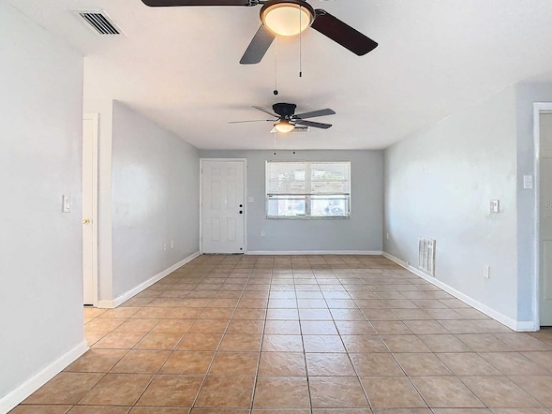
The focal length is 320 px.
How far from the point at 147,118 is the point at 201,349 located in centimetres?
304

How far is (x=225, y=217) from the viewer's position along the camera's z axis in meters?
6.82

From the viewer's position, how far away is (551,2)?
1.70m

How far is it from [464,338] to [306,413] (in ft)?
5.49

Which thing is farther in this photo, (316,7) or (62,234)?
(62,234)

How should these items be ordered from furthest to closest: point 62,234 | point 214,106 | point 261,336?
point 214,106 > point 261,336 > point 62,234

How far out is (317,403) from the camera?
181 cm

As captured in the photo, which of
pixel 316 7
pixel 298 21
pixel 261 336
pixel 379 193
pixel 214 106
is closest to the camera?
pixel 298 21

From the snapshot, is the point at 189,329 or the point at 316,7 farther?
the point at 189,329

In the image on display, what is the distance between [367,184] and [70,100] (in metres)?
5.63

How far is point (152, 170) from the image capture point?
4438 mm

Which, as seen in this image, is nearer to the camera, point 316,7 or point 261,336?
point 316,7

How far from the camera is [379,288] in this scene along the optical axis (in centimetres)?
420

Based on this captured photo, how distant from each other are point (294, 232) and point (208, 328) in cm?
410

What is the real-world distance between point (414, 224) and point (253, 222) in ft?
10.6

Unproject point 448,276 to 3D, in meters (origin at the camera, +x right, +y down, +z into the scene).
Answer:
(2.18, 0.88, 3.99)

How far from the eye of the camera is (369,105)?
3.60m

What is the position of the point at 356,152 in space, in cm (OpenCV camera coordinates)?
(171, -116, 675)

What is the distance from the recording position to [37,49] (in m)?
2.04

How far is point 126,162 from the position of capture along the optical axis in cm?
371

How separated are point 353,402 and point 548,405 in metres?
1.09

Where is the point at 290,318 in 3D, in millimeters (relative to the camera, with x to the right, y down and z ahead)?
(138, 1087, 3099)

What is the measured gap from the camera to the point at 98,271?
3425 millimetres
